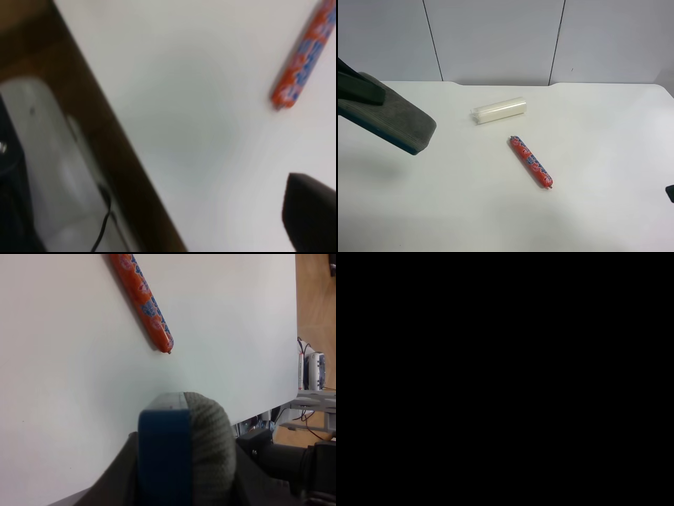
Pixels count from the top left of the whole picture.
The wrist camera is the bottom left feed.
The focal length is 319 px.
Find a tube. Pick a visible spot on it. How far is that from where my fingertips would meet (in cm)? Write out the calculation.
Where the fingertips would meet: at (179, 455), depth ≈ 12.0 cm
Tube: at (141, 298), depth ≈ 44.7 cm
Forward = object depth - fingertip depth = 44.7 - 12.0 = 32.7 cm
Right of the fingertips ≈ -4.4 cm
Down from the fingertips ≈ -14.2 cm
Distance = sqrt(forward^2 + right^2 + down^2) = sqrt(32.7^2 + (-4.4)^2 + (-14.2)^2) = 35.9 cm
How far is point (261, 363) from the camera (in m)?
0.754
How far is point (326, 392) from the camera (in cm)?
126.5
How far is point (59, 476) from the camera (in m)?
0.387
